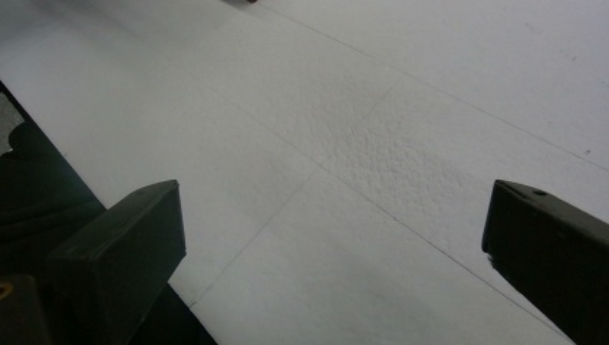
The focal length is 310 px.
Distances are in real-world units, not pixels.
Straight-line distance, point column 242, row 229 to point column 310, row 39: 158mm.
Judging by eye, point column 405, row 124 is 199mm from the camera.
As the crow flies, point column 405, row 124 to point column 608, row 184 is 109mm.
